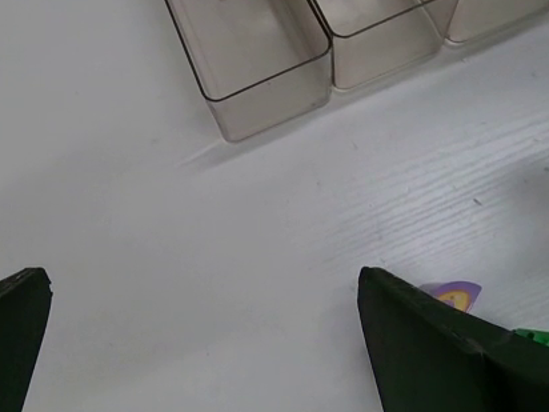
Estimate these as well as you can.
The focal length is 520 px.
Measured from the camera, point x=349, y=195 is 33.2 centimeters away.
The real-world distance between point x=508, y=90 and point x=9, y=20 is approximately 37.1 centimeters.
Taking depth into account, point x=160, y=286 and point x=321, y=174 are 12.5 centimeters apart.
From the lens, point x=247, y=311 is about 31.7 centimeters away.
